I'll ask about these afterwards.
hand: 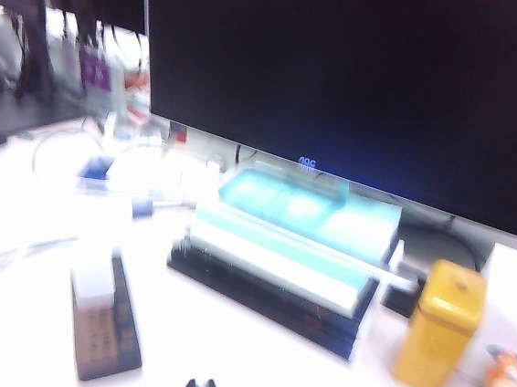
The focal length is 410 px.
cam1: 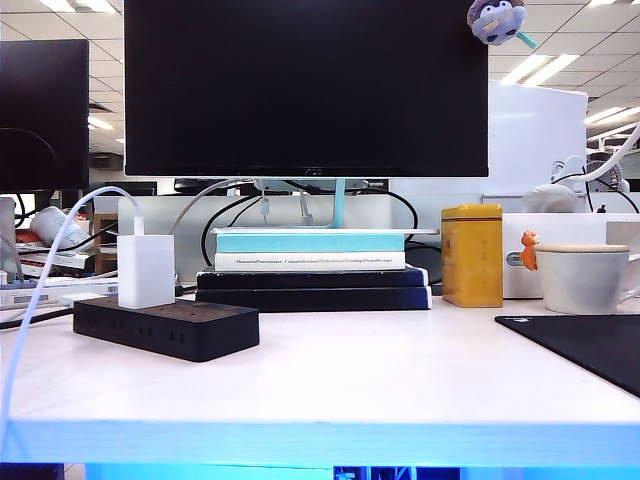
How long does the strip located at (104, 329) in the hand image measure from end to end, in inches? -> 5.0 in.
